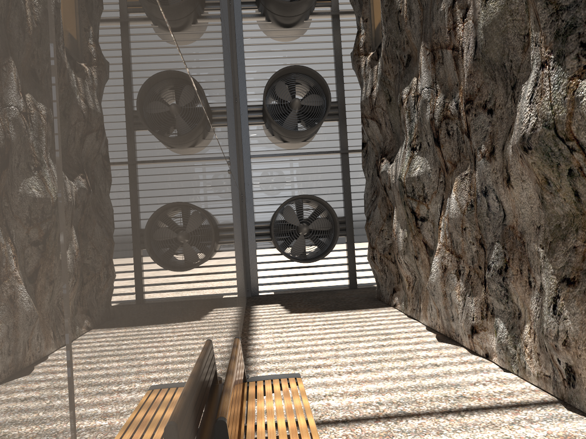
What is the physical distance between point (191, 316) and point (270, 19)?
12.1 metres

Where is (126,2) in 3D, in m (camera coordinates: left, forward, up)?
(0.47, 1.42, 0.61)

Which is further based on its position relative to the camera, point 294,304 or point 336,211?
point 336,211

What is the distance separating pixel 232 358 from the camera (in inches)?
132

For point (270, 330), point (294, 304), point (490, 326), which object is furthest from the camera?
point (294, 304)

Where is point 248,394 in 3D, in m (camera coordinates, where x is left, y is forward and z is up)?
(0.32, 3.69, -1.28)

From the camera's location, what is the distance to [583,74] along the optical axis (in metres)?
3.77

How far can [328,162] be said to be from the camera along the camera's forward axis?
43.9 feet

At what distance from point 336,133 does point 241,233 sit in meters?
4.47

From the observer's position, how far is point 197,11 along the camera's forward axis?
3.61 m

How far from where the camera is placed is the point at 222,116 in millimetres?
5966

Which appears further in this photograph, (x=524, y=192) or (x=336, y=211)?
(x=336, y=211)

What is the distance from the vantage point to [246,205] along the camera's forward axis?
13.1 meters

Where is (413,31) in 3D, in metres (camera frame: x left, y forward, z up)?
(-1.82, 7.65, 2.84)

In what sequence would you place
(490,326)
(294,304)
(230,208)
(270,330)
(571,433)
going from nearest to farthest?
(571,433), (490,326), (230,208), (270,330), (294,304)

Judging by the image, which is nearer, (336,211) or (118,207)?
(118,207)

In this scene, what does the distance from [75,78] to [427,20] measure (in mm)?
6893

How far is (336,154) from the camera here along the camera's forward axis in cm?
1327

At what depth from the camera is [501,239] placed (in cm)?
537

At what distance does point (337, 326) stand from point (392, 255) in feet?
7.63

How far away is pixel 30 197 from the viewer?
74cm

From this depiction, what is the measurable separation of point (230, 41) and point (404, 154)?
16.6 ft

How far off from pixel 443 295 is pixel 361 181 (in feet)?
22.9
